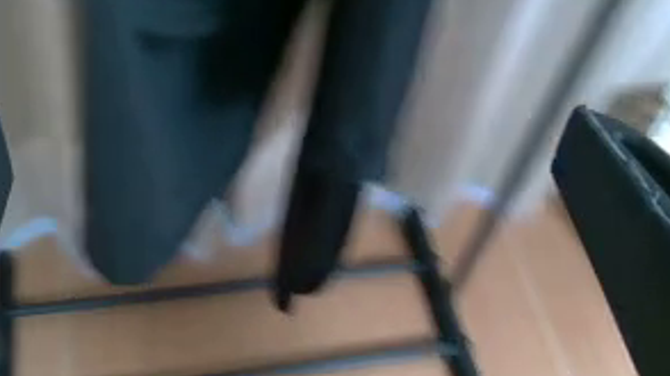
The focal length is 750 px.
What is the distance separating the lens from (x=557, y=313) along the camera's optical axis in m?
1.45

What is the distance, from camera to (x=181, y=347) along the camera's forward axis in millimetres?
1293

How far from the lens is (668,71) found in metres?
1.26

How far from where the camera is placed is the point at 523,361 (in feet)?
4.53

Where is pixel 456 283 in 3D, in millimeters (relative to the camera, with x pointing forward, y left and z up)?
(1444, -221, -179)

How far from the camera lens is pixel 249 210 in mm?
1379

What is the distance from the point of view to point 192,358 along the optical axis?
4.214 ft

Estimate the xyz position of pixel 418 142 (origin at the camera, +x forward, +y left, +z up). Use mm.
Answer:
(1354, -141, 82)

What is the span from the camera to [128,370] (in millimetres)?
1254

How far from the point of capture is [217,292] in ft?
4.48

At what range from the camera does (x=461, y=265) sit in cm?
146.8

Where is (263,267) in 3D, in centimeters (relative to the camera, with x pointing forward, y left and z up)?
(140.7, 14.2, -15.1)
